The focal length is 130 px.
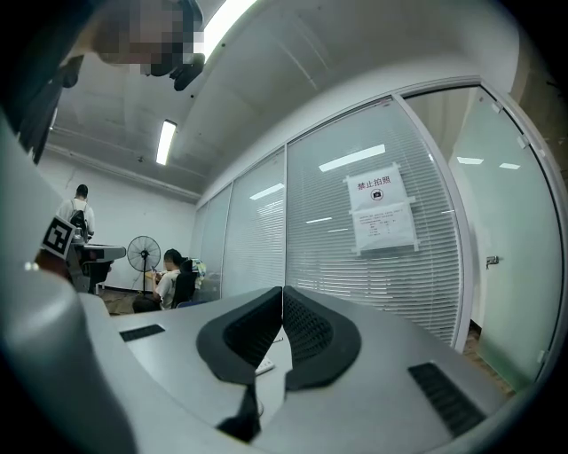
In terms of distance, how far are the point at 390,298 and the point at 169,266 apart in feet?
6.634

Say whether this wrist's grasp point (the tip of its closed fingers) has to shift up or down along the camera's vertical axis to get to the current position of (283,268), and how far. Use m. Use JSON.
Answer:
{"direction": "down", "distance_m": 0.285}

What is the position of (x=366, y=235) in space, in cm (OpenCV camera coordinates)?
(43.4, 6.6, 66.4)

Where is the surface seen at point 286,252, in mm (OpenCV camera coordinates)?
(0, 219, 994)

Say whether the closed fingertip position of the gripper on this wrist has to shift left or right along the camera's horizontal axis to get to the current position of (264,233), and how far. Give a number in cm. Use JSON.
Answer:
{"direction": "left", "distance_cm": 18.5}

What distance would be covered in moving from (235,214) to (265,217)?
0.613 meters

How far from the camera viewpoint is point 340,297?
0.674 metres

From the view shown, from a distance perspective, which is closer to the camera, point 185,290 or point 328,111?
point 328,111

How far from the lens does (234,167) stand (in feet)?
6.496

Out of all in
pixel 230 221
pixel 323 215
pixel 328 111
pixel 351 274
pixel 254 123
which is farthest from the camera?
pixel 254 123

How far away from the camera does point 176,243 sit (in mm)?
2788

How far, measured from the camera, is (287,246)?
0.995 metres

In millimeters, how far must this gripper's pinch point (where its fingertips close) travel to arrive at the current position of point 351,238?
719

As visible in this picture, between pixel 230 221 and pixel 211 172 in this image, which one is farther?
pixel 211 172

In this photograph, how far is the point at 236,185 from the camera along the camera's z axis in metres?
1.802

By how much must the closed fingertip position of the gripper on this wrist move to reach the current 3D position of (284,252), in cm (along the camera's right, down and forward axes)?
(-0.6, 16.8, 89.8)

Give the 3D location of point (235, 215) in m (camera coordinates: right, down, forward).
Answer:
(-0.642, -0.105, 1.639)

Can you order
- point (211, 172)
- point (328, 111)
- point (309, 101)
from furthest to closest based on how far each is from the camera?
point (211, 172) > point (309, 101) > point (328, 111)

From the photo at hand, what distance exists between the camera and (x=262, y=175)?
1.429 metres

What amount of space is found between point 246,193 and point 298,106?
122.5 cm

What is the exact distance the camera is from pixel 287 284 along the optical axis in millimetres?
921

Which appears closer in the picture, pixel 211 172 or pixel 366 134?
pixel 366 134

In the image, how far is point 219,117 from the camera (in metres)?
1.861

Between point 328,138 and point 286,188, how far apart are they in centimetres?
54.3

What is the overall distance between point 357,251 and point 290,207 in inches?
23.42

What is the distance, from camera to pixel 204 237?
2301mm

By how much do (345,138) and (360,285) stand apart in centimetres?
98.4
